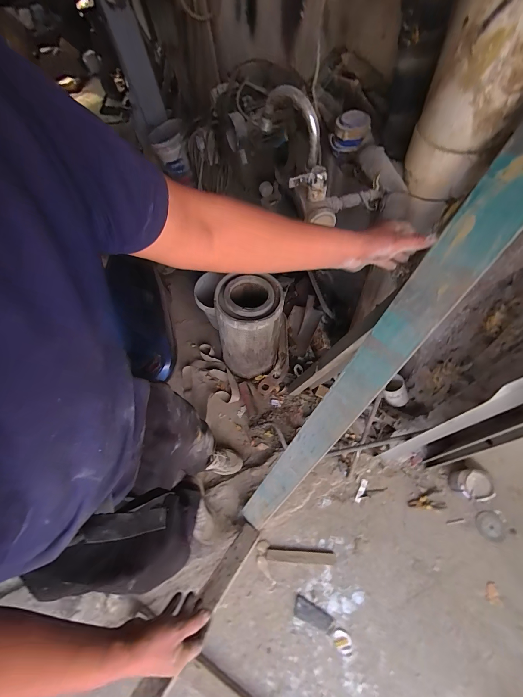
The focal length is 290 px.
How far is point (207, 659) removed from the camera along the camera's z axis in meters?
1.00

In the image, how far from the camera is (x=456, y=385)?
1041mm

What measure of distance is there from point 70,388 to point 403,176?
719mm

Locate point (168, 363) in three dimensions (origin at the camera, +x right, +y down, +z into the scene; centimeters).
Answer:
(-35.0, 5.6, 108.7)

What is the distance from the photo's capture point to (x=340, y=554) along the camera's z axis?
44.42 inches

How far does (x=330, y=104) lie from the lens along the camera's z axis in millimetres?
847

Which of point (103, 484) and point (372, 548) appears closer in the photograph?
point (103, 484)

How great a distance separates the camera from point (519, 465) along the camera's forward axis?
926mm

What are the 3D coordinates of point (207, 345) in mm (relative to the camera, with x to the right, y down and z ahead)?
(-299, -16, 1614)

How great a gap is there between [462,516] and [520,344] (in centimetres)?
77.7

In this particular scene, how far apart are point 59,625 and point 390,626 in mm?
1134

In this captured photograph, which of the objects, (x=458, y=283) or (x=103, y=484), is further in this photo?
(x=458, y=283)

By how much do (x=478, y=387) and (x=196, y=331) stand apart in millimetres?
1331

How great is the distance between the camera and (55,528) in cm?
31.8

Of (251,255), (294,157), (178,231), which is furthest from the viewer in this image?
(294,157)

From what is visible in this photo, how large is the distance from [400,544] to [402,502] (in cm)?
15.2

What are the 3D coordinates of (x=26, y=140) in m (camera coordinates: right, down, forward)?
(-0.149, -0.132, 0.184)

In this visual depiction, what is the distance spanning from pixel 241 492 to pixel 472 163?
51.04 inches

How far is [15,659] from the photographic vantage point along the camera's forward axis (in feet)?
1.13

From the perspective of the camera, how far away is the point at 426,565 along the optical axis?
108.1 centimetres

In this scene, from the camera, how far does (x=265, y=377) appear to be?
4.928 ft

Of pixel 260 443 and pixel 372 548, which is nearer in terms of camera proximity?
pixel 372 548

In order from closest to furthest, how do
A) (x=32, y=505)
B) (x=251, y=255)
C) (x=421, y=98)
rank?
(x=32, y=505)
(x=251, y=255)
(x=421, y=98)
